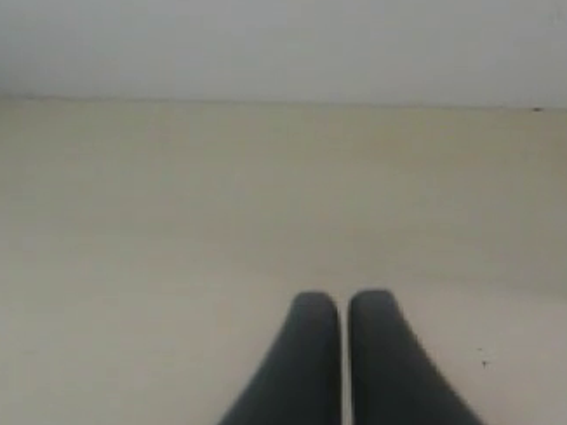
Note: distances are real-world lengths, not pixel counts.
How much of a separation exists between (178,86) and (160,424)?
0.36 metres

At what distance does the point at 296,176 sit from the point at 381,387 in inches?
19.97

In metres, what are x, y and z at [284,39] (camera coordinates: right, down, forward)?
(0.000, -0.136, 0.666)

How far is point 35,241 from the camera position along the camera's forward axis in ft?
1.79

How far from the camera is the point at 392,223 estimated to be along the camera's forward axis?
536mm

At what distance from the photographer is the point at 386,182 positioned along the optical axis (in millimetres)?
581

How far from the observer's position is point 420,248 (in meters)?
0.51

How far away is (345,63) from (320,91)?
0.108ft

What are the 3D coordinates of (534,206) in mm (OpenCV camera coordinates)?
(161, -4, 543)

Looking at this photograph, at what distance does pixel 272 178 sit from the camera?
1.953 feet

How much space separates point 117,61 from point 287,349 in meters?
0.64

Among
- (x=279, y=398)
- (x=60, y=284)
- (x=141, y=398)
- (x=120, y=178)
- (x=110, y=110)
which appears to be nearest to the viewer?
(x=279, y=398)

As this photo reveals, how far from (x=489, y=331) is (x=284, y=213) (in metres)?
0.17

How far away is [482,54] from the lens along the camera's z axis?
643mm

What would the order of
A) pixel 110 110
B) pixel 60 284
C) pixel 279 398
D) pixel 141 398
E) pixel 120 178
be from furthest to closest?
pixel 110 110 → pixel 120 178 → pixel 60 284 → pixel 141 398 → pixel 279 398

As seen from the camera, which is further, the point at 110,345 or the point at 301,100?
the point at 301,100

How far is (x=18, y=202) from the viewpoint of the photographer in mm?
589

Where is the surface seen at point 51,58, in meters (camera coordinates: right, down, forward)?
(-0.192, -0.128, 0.717)

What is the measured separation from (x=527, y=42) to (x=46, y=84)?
0.40m

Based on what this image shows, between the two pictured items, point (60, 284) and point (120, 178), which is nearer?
point (60, 284)

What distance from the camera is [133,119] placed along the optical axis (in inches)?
27.29

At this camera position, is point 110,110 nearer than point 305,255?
No

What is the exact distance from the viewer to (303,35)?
66.2 cm
